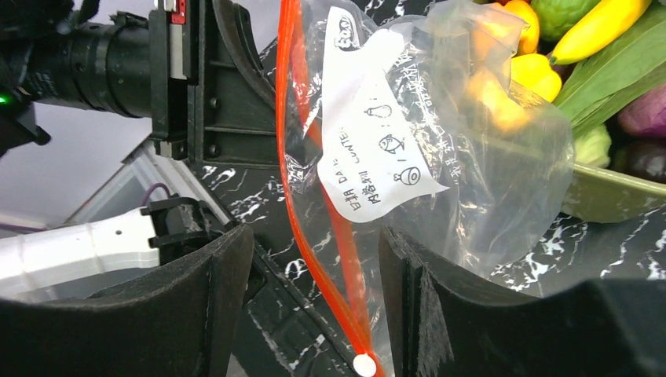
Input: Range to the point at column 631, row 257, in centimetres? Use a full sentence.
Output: The camera is separated from the point at column 631, row 257 by 39 cm.
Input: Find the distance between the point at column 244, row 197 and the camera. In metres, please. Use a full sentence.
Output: The point at column 244, row 197 has a depth from the camera of 0.57 m.
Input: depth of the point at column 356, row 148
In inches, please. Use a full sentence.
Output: From the lens, the point at column 356, row 148 is about 7 in away.
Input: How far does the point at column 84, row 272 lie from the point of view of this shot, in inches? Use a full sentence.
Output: In camera coordinates, the point at column 84, row 272 has a depth of 15 in.
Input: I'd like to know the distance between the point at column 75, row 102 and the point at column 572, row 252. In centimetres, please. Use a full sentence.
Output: The segment joining the point at column 75, row 102 and the point at column 572, row 252 has a length of 52 cm.
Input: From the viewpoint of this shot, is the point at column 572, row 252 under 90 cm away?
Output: yes
